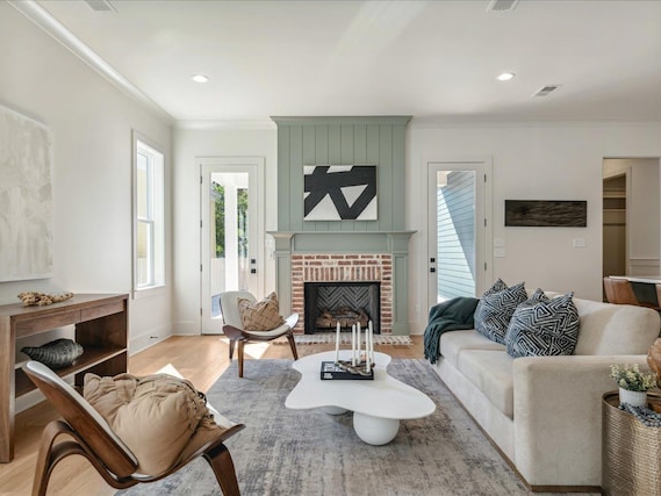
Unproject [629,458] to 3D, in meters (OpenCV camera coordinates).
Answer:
(1.14, 0.81, 1.51)

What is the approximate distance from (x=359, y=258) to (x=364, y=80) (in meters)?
2.08

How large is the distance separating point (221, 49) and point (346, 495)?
3.19 metres

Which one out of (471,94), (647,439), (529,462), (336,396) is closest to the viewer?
(647,439)

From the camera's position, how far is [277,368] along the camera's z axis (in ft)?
11.8

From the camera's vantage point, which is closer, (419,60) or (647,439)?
(647,439)

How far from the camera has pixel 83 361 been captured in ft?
8.96

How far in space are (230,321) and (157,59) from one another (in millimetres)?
2337

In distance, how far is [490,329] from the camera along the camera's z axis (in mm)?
2885

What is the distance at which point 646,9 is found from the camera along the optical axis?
2.67 m

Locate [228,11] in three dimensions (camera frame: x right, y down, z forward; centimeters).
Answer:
(-69, -159, 267)

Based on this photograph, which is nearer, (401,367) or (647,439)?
(647,439)

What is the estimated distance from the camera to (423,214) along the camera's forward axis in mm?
5026

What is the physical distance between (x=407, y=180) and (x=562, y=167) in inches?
77.4

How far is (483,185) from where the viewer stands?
5.02 m

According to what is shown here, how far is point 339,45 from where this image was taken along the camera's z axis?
10.3ft

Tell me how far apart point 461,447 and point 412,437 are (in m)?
0.27

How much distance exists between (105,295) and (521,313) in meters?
2.95

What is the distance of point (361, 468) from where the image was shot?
76.3 inches

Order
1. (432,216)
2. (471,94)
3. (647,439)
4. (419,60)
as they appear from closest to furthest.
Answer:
(647,439)
(419,60)
(471,94)
(432,216)

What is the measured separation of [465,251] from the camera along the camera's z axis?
504 centimetres

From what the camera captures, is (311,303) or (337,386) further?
(311,303)

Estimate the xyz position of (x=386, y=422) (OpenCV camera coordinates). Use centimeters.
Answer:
(29, 92, 208)
